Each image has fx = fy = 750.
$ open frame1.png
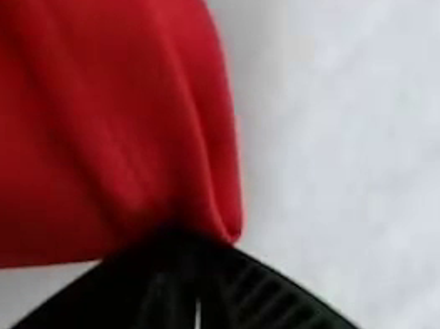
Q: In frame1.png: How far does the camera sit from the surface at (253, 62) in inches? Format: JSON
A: {"value_in": 6.2}
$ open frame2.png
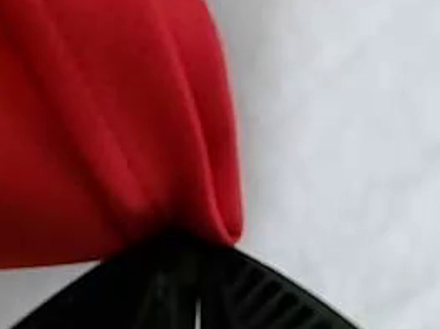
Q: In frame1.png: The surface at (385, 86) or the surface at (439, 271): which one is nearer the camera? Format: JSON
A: {"value": "surface at (385, 86)"}
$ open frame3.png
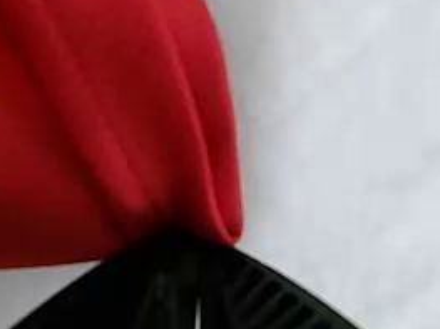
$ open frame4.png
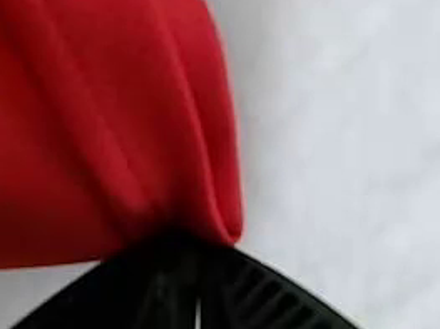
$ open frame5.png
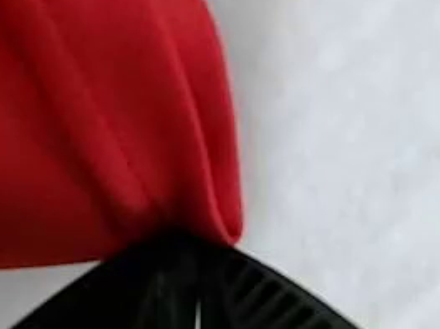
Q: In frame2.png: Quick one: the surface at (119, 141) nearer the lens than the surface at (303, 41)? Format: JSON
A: {"value": true}
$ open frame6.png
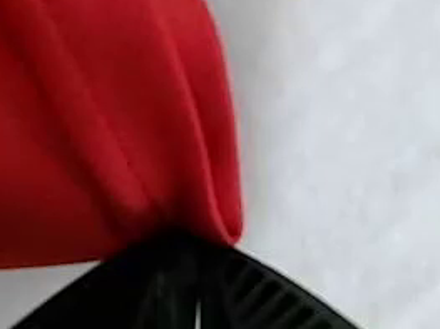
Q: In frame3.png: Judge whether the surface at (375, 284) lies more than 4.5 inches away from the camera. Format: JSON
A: {"value": true}
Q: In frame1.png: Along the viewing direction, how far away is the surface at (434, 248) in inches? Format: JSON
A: {"value_in": 7.5}
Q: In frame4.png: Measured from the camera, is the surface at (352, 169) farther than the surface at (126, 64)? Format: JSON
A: {"value": true}
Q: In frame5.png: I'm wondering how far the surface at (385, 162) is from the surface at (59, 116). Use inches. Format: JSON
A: {"value_in": 3.2}
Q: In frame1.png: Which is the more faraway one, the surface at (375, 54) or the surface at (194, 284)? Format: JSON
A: {"value": "surface at (375, 54)"}
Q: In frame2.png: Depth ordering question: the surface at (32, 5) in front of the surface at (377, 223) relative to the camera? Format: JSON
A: {"value": true}
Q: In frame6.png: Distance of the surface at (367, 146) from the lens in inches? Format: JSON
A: {"value_in": 6.7}
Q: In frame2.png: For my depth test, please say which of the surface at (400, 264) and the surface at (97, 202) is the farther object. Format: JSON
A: {"value": "surface at (400, 264)"}
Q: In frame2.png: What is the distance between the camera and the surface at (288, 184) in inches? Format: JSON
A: {"value_in": 6.8}
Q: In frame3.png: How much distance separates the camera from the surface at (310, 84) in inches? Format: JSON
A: {"value_in": 6.3}
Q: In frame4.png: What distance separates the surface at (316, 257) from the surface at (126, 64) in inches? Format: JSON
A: {"value_in": 3.3}
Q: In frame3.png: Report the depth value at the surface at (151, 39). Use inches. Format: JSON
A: {"value_in": 4.9}
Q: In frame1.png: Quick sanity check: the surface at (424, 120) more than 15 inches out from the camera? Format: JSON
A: {"value": false}
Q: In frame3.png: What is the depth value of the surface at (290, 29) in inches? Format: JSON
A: {"value_in": 6.1}
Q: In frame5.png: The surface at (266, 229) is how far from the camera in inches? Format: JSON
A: {"value_in": 7.1}
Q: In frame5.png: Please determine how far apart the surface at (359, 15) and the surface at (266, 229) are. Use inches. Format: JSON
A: {"value_in": 2.2}
